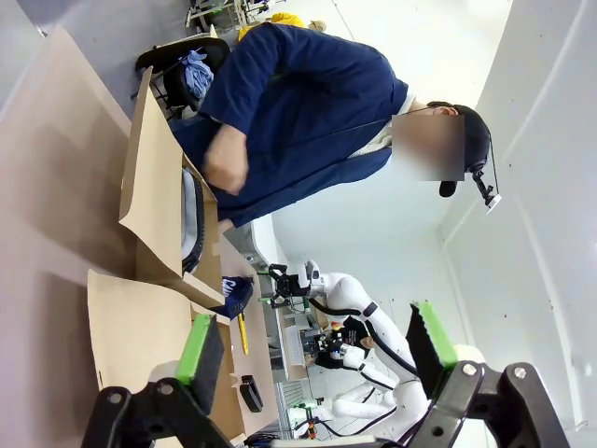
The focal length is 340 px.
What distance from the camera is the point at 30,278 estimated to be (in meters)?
0.269

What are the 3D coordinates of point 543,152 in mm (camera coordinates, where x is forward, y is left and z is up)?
(2148, -1951, 608)

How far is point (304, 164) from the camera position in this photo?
86.9 cm

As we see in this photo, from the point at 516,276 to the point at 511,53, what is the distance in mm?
2030

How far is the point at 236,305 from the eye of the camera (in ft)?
2.773

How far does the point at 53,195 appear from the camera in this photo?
328 mm

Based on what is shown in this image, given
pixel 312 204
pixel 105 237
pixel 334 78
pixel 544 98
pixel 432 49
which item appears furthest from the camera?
pixel 312 204

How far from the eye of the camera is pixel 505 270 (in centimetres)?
287.0

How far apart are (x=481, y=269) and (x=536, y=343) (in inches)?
45.42

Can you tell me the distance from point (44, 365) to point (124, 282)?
137 mm

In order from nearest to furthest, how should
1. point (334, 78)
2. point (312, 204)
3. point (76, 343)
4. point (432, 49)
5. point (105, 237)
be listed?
point (76, 343)
point (105, 237)
point (334, 78)
point (432, 49)
point (312, 204)

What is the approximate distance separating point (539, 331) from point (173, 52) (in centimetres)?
370.6

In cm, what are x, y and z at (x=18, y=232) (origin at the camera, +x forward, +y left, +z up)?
(26.2, 28.7, -0.4)

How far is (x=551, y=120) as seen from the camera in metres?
1.975

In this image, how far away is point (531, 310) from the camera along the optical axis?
2.441 metres

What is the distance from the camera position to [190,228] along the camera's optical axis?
0.531 meters

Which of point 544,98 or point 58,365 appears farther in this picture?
point 544,98

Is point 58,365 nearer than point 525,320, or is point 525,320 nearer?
point 58,365

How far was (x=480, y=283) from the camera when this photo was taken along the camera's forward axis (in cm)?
335.4

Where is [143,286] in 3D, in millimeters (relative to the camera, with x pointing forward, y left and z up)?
(382, 190, -70)

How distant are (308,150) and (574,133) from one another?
85.80 inches

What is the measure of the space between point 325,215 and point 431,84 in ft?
6.286

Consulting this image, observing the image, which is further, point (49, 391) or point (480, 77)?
point (480, 77)
